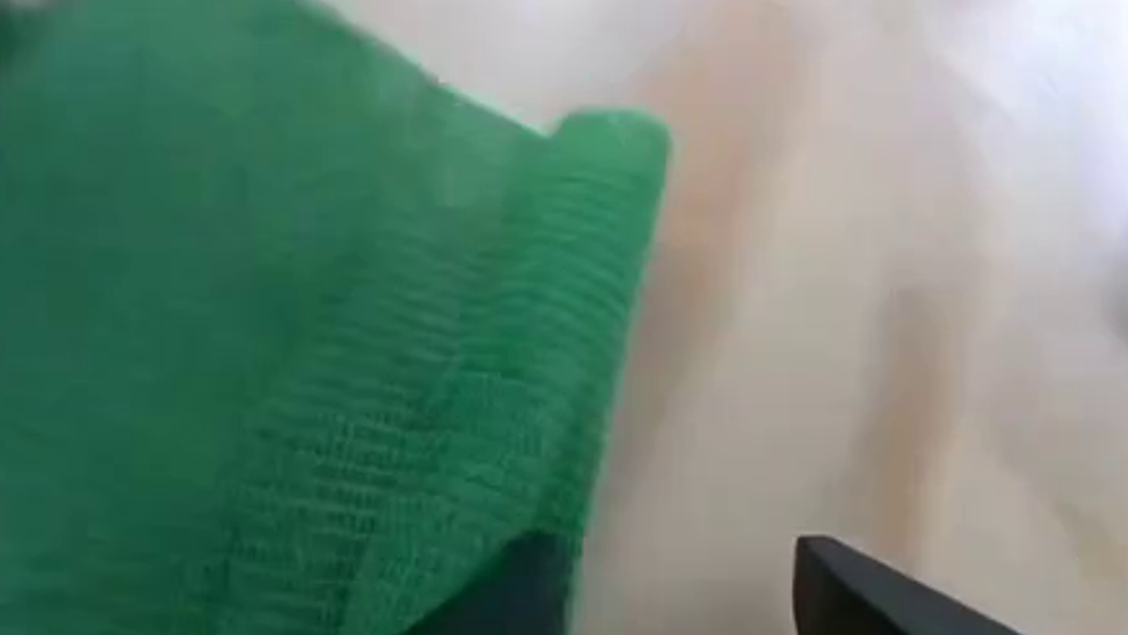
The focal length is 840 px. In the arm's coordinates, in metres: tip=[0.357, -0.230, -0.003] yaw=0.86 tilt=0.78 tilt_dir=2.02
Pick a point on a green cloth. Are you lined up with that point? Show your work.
Green cloth: pixel (189, 372)
Going straight down, the gripper lands at: (654, 580)
Error right in the picture ≈ -0.060 m
Error up in the picture ≈ 0.019 m
Picture right, in the arm's axes = (cos(yaw), sin(yaw)) = (cos(0.86), sin(0.86)) = (0.652, 0.758)
Picture up, in the arm's axes = (-sin(yaw), cos(yaw)) = (-0.758, 0.652)
Move = error right × picture right + error up × picture up = -0.060 × (0.652, 0.758) + 0.019 × (-0.758, 0.652) = (-0.054, -0.033) m
New position = tip + move = (0.357, -0.230) + (-0.054, -0.033) = (0.303, -0.263) m
Length of the move = √((-0.054)² + (-0.033)²) = 0.063 m
Lined up (within 0.02 m)? 0.063 ≥ 0.02, so no
